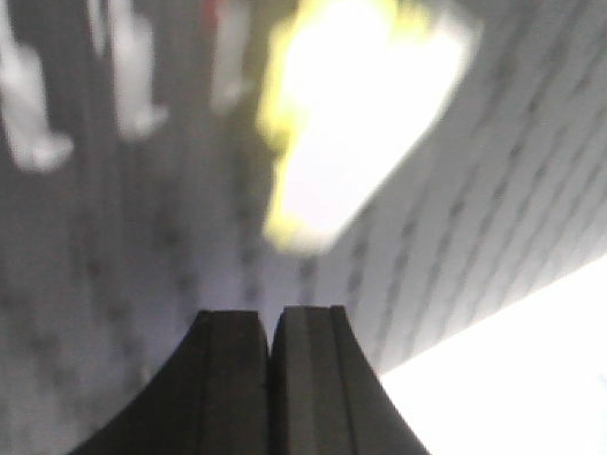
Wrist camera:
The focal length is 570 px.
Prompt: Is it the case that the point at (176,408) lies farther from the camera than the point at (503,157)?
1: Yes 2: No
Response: 2: No

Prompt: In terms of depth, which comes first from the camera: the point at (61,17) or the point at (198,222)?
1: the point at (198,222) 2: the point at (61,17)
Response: 2: the point at (61,17)

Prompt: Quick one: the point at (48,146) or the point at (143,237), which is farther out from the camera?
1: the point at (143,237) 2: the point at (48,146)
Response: 1: the point at (143,237)

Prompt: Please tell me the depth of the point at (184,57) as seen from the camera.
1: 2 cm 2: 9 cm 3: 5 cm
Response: 2: 9 cm

